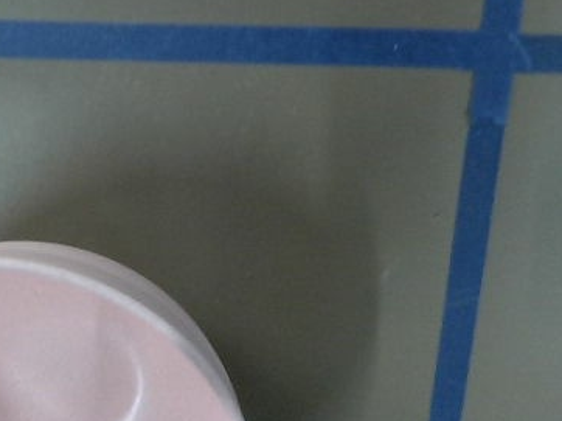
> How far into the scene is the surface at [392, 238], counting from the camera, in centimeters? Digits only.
20.9
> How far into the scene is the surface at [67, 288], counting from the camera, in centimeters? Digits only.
20.2
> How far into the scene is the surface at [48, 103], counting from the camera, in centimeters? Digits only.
19.3
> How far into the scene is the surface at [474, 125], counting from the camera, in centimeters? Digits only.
20.1
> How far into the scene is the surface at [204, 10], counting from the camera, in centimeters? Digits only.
18.9
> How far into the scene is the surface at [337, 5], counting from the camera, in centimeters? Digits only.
19.0
